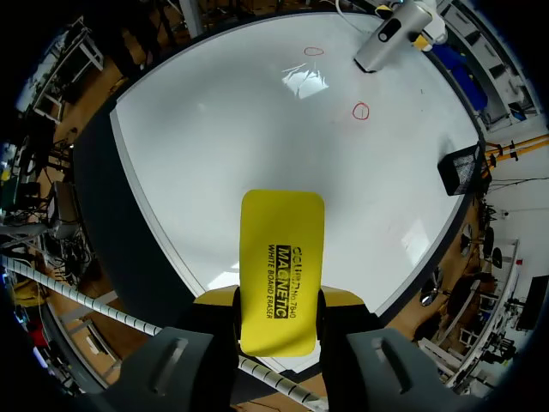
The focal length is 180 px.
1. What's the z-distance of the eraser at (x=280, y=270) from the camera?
9.2 centimeters from the camera.
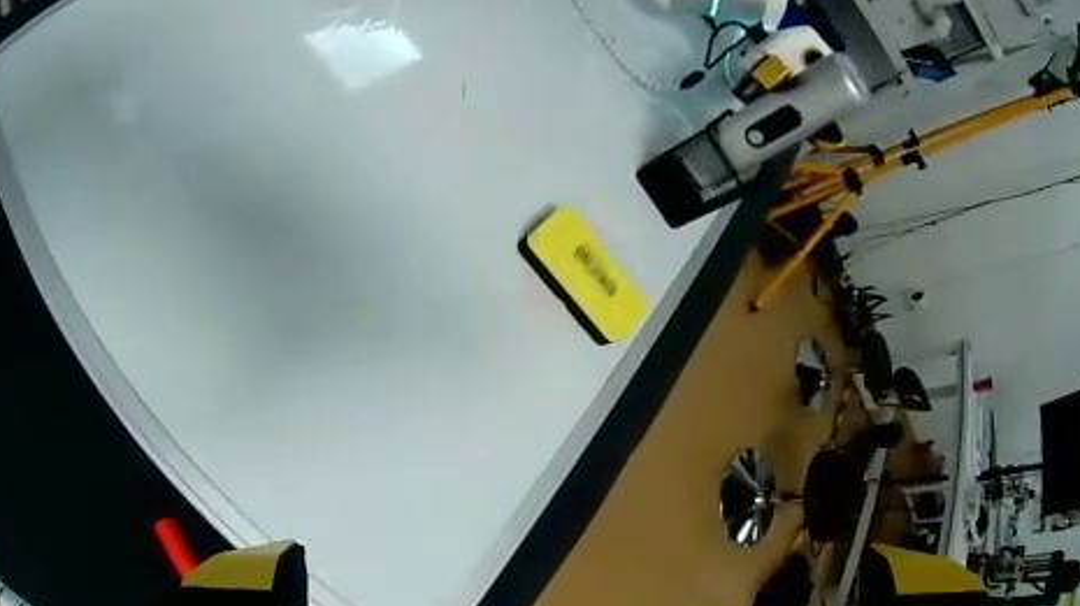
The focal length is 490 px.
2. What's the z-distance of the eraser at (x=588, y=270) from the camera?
37.1 centimeters from the camera.
